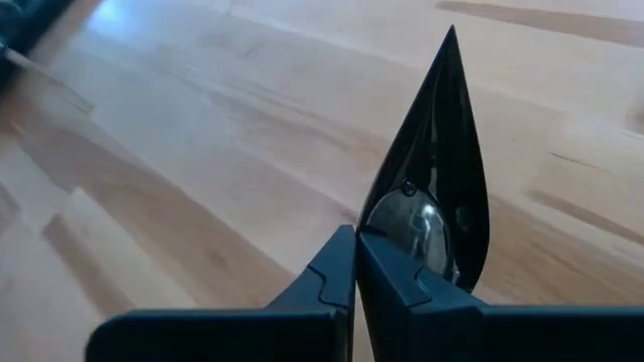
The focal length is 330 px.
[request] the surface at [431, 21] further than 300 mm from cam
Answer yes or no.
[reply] no
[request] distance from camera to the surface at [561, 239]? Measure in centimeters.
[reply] I'd estimate 13.8 cm.
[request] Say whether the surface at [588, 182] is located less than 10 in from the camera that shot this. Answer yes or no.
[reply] yes
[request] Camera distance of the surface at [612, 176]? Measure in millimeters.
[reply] The depth is 140 mm.
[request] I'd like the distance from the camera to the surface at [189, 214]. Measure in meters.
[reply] Looks like 0.208 m.
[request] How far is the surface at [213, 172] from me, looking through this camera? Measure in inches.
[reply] Estimated at 8.4 in.
